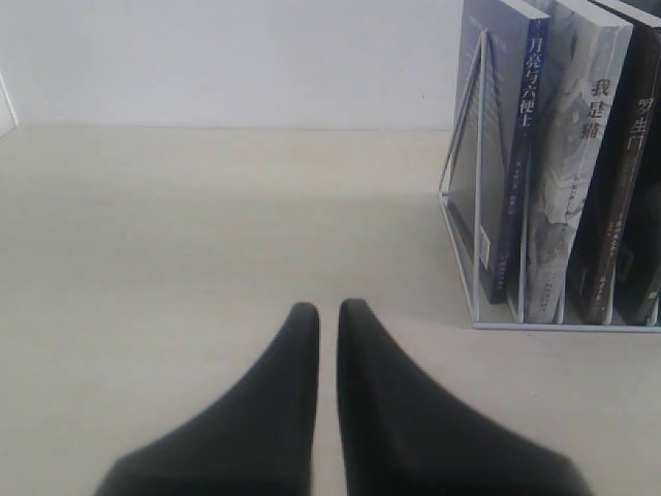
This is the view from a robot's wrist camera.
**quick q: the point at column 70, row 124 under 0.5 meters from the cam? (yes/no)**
no

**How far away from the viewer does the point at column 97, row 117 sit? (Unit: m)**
0.708

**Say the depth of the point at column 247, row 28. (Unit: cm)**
62.3

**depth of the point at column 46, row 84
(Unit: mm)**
687

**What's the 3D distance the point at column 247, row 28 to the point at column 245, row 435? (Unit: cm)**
62.7

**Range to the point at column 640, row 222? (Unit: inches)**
13.8

